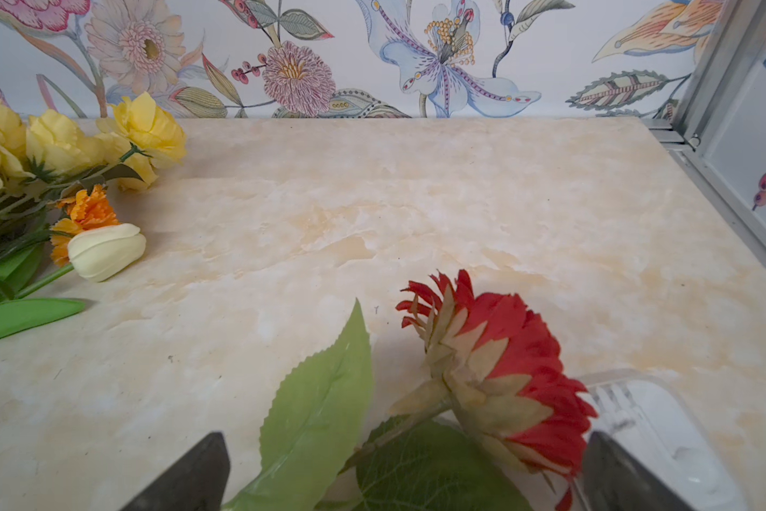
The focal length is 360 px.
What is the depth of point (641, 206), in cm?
29.8
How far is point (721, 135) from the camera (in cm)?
40.4
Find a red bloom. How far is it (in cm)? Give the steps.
Position in the image: (489, 343)
Endpoints: (465, 429), (529, 310)
Size in the image = √((529 − 465)² + (429 − 310)²) = 135 px
Physical size ≈ 5.0 cm
Distance = focal length × physical size / size in the image = 360 × 5.0 / 135 = 13.3 cm
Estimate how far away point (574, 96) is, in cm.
43.3
